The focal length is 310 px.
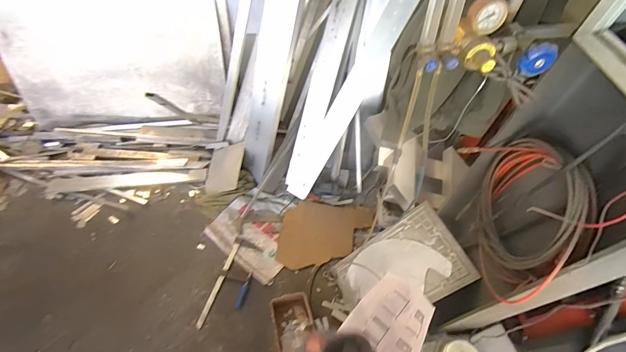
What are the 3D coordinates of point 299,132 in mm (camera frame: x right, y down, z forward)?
(-72, -236, 1683)

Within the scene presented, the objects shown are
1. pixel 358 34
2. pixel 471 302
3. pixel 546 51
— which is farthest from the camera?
pixel 358 34

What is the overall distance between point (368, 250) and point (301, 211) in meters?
0.447

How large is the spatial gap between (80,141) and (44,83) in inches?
13.63

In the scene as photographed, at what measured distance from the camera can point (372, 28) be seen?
1.453 m

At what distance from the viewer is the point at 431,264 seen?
1228 millimetres

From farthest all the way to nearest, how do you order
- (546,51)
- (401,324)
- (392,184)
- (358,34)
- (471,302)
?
(358,34)
(392,184)
(471,302)
(401,324)
(546,51)

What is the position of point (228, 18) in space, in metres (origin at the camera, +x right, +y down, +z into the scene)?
(-0.479, -0.889, 1.749)

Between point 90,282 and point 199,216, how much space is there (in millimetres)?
583

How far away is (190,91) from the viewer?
1959 mm

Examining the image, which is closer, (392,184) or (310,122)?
(392,184)

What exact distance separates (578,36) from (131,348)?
1753 millimetres

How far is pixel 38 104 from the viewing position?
1824mm

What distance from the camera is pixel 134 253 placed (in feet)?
5.207

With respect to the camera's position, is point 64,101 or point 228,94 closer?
point 228,94

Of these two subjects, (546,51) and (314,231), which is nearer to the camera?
(546,51)

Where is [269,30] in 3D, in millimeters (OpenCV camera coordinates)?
(-182, -608, 1296)

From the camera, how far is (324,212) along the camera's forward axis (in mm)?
1687

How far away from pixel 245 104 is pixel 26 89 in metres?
1.247

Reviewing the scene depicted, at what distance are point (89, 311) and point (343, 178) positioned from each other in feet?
4.583

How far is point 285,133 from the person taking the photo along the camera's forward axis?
1775mm

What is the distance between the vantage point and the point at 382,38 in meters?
1.401

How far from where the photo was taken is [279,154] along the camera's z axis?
5.488 feet
